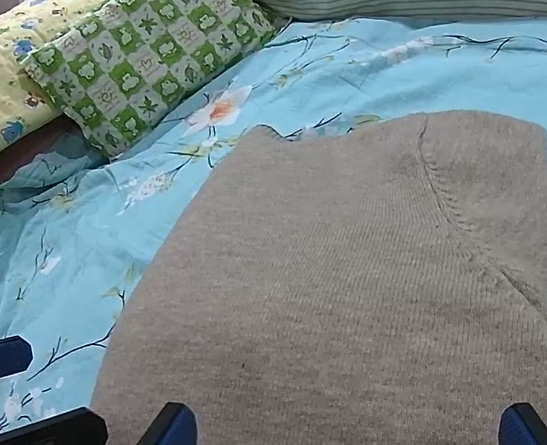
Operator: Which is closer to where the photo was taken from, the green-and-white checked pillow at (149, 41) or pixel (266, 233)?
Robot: Pixel (266, 233) is nearer.
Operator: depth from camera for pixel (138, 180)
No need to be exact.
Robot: Roughly 47 cm from the viewpoint.
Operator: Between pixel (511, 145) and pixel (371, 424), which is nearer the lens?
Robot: Pixel (371, 424).
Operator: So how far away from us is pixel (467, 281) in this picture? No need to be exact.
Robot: 16 cm from the camera.
